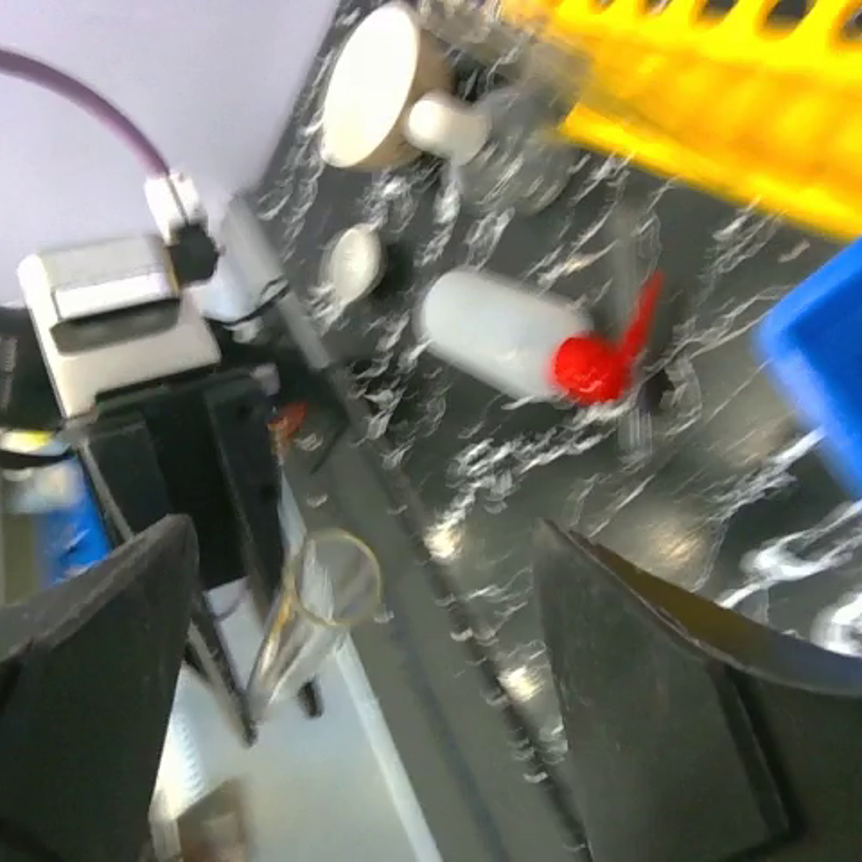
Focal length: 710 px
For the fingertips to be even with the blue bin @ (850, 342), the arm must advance 5.1 inches.
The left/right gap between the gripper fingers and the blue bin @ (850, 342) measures 7.7 inches to the right.
